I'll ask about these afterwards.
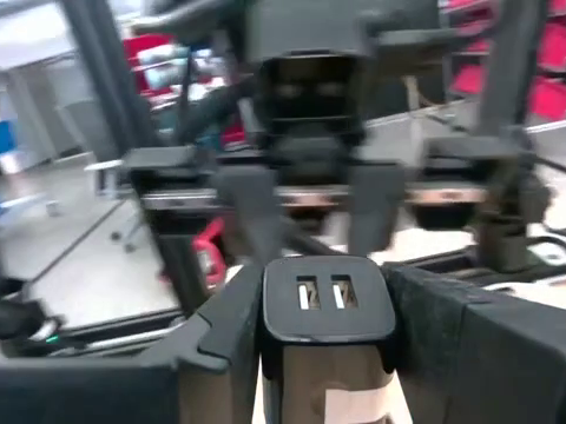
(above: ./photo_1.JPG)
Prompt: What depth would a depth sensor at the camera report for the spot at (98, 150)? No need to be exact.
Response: 272 cm.

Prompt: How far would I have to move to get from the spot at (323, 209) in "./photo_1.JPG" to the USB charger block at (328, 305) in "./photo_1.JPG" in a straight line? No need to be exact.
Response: 12 cm.

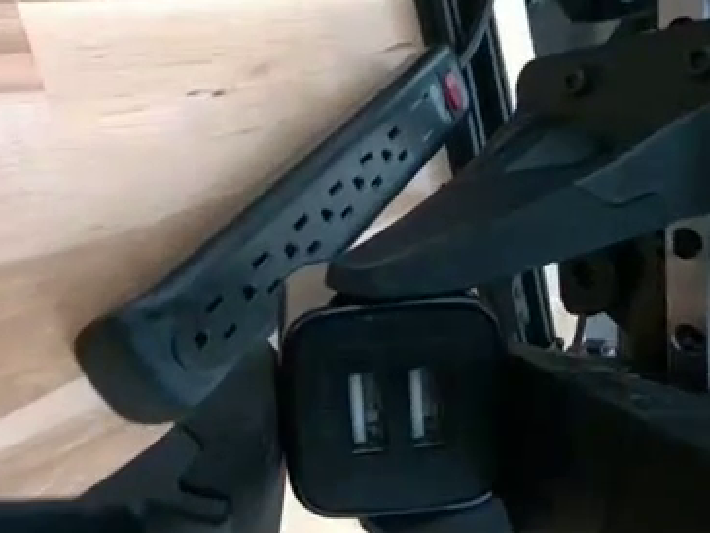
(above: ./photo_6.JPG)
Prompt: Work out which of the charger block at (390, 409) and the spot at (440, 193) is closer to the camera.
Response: The charger block at (390, 409).

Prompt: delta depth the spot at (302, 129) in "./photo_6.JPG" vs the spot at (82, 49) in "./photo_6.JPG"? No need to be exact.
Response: 10 cm.

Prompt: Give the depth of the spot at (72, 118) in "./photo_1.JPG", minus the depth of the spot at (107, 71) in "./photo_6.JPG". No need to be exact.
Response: 242 cm.

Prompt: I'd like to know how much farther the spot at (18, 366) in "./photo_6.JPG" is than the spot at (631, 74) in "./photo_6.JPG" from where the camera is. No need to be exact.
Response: 8 cm.

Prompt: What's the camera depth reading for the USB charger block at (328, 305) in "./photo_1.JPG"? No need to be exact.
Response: 9 cm.

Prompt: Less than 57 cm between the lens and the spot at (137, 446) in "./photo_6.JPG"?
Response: Yes.

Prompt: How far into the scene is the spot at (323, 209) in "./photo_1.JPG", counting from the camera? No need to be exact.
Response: 21 cm.

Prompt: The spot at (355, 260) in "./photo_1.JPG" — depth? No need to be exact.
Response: 11 cm.

